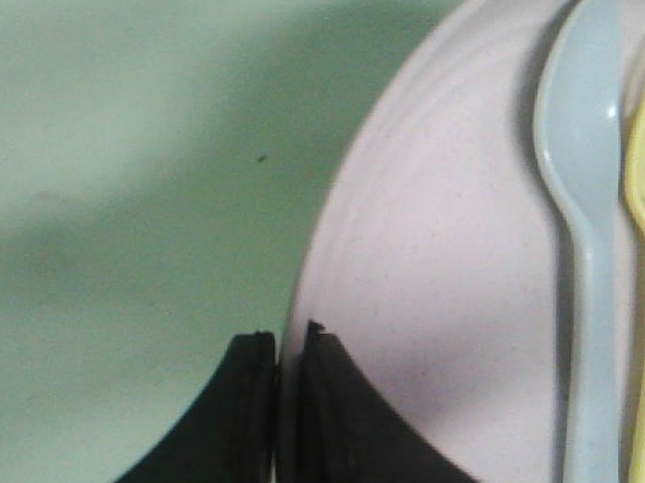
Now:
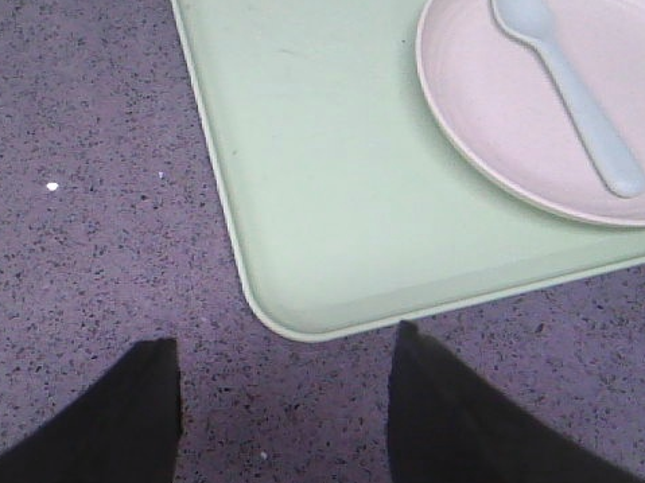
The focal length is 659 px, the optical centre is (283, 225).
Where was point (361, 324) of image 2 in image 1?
out of view
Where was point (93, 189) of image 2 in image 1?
out of view
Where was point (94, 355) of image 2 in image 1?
out of view
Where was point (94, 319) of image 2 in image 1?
out of view
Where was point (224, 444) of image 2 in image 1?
out of view
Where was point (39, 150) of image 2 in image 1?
out of view
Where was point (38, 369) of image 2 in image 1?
out of view
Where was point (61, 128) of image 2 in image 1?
out of view
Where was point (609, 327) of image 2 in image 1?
out of view
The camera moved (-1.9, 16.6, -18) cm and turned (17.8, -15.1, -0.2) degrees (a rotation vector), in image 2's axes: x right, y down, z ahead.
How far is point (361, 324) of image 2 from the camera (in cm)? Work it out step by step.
In image 1: out of view, so can't triangulate
Estimated depth: about 31.9 cm
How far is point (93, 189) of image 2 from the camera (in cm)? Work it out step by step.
In image 1: out of view, so can't triangulate
Estimated depth: about 35.4 cm
